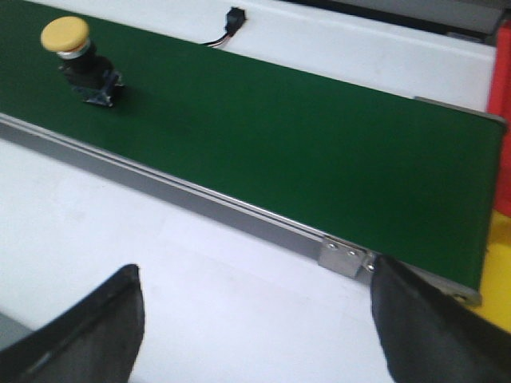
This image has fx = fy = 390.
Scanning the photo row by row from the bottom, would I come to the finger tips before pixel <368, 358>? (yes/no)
no

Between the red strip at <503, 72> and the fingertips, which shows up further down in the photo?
the fingertips

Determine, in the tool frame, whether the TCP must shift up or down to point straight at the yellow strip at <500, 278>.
down

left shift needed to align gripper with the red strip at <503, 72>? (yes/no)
no

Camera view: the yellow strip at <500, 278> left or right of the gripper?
right

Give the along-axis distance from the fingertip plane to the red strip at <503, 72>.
about 12.7 inches

